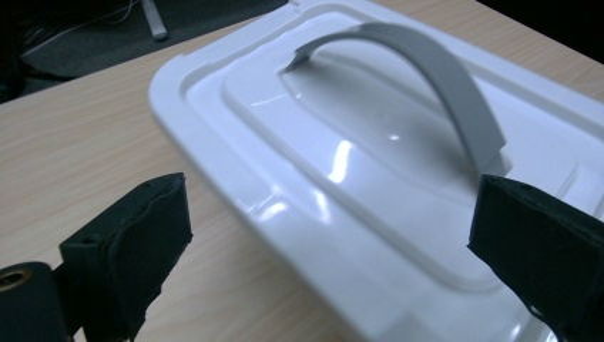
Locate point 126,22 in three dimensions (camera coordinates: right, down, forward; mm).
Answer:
(-966, -818, 1681)

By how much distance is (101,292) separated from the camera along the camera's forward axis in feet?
0.19

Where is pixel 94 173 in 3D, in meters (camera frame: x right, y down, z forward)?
(-0.208, 0.002, 0.307)

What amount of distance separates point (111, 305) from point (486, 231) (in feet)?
0.30

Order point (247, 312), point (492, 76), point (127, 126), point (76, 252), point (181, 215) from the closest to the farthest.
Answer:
point (76, 252) → point (181, 215) → point (247, 312) → point (492, 76) → point (127, 126)

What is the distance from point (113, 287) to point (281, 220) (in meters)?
0.10

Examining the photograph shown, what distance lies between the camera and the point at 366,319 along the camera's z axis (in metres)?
0.12

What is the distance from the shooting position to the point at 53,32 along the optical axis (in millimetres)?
1641

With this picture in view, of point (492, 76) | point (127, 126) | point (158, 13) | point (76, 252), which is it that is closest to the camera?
point (76, 252)

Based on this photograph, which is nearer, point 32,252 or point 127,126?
point 32,252

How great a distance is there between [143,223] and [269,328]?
7.16 inches

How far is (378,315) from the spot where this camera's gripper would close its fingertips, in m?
0.05

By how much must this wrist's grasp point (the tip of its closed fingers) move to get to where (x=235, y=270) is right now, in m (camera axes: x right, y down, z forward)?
(-0.062, 0.070, 0.128)

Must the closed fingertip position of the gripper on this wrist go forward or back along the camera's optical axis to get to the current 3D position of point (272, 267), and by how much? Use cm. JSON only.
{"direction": "forward", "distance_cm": 13.0}

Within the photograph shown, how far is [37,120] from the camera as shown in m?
0.36

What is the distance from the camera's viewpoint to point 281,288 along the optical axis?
234 millimetres

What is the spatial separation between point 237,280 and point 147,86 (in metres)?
0.28

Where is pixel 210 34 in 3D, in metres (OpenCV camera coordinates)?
(-0.134, -0.198, 0.448)

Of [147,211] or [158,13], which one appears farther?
[158,13]

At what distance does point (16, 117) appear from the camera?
0.36 m

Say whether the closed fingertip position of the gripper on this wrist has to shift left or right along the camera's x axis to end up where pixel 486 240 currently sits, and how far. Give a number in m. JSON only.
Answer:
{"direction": "right", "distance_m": 0.041}

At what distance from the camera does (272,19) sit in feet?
0.87

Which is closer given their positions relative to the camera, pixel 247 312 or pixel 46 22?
pixel 247 312

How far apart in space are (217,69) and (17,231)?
235 mm

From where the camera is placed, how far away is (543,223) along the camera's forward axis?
6.8 centimetres

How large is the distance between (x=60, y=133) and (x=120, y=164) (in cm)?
9.9

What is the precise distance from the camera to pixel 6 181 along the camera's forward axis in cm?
30.7
